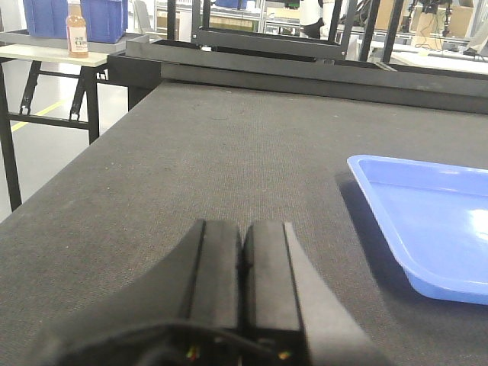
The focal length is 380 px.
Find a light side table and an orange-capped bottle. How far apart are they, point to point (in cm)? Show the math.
Light side table: at (53, 53), depth ≈ 132.9 cm
Orange-capped bottle: at (77, 29), depth ≈ 129.0 cm
Offset across the image ≈ 12.2 cm
Depth offset = 132.9 − 129.0 = 3.9 cm
Straight-line distance = √(offset across the image² + depth offset²) = √(12.2² + 3.9²) = 12.8 cm
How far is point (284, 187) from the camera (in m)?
0.486
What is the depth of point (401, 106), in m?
0.958
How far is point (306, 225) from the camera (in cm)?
40.5
